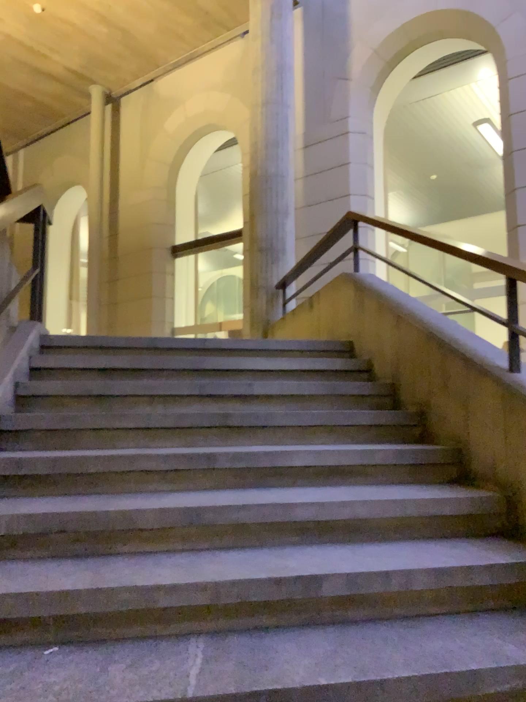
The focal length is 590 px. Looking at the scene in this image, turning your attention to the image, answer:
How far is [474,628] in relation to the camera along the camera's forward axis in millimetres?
1684

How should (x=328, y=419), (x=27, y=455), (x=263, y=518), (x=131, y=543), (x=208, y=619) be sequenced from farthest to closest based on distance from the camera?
(x=328, y=419) > (x=27, y=455) > (x=263, y=518) > (x=131, y=543) > (x=208, y=619)

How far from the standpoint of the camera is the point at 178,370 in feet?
10.5

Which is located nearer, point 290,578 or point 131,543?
point 290,578

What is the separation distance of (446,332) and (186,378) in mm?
1340

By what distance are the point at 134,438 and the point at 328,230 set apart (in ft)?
8.50

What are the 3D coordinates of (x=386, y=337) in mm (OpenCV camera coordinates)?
(706, -35, 3338)

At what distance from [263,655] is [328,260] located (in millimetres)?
3467

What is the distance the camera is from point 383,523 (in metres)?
2.15

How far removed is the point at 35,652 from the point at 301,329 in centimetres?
352

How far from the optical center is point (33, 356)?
3141 millimetres

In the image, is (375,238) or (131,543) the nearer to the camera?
(131,543)

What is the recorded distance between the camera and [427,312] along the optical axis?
3.03 metres

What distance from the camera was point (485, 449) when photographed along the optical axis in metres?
2.33

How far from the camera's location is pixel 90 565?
1717 mm

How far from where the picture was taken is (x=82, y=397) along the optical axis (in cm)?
281

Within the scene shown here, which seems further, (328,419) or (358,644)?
(328,419)

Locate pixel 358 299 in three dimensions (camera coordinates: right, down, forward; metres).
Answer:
(0.61, -0.28, 3.72)

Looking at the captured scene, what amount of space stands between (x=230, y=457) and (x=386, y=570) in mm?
888

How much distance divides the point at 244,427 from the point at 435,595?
118cm

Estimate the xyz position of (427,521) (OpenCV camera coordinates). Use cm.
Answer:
(61, 66, 217)

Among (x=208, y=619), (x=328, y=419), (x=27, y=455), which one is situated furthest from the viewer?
(x=328, y=419)

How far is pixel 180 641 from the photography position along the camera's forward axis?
5.08 feet
